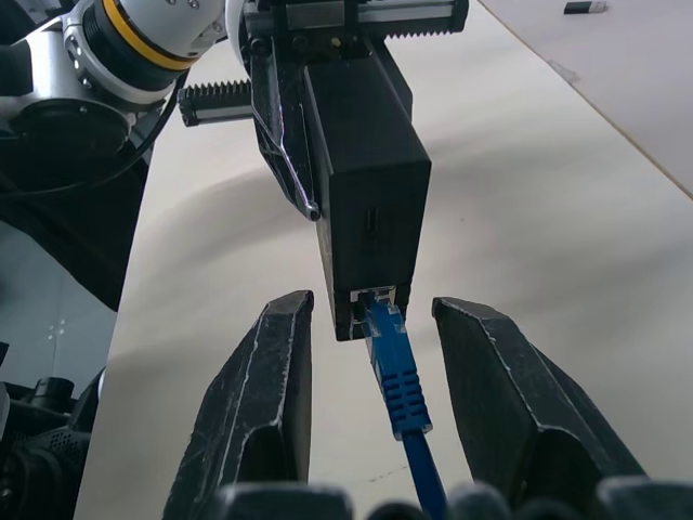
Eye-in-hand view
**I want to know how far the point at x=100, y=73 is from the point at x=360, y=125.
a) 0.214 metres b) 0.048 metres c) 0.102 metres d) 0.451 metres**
a)

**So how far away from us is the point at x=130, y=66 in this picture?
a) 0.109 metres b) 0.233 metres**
b)

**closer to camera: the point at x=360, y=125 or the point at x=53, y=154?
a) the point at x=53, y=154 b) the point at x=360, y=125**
b)

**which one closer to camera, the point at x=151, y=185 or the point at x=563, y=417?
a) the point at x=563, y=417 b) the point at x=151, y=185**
a)

